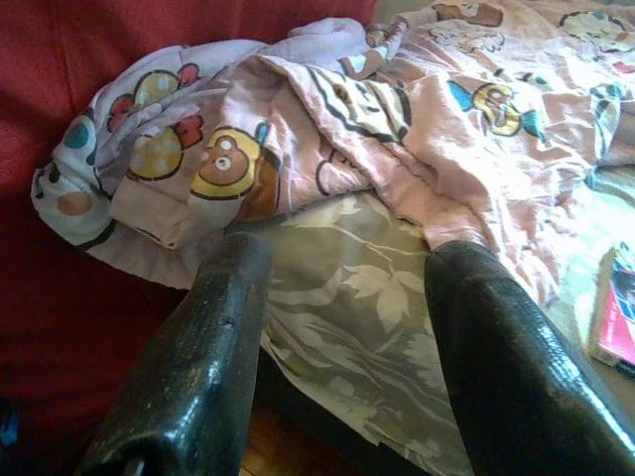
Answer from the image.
Query: Could you figure out which of the surface at <631, 134> and the surface at <257, 208> is farther away?
Result: The surface at <631, 134>.
Query: Could you figure out which of the surface at <120, 33> and the surface at <276, 45> is farther away?
Result: The surface at <276, 45>.
Query: Could you figure out which of the surface at <329, 40> and the surface at <112, 45> is farther away?
Result: The surface at <329, 40>.
Query: i need the depth for the surface at <450, 150>
Result: 15.6 inches.
Query: Estimate how far the surface at <112, 45> lies from the surface at <631, 134> in the physical scene.
Result: 25.3 inches.
